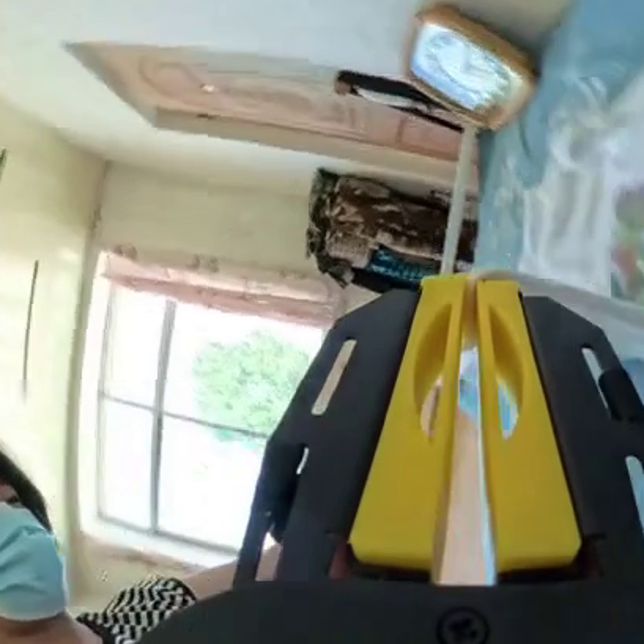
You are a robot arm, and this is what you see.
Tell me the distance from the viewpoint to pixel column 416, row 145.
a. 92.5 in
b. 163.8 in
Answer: a.
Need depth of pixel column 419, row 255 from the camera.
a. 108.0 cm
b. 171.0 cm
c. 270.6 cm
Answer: c.
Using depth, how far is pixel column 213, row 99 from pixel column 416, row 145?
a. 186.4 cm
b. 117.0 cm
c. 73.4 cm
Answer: b.
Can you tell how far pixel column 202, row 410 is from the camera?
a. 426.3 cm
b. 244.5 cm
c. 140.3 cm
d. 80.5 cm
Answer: a.
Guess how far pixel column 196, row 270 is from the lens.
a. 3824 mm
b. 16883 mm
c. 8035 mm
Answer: a.
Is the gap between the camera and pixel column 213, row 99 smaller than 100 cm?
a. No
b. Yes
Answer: a.
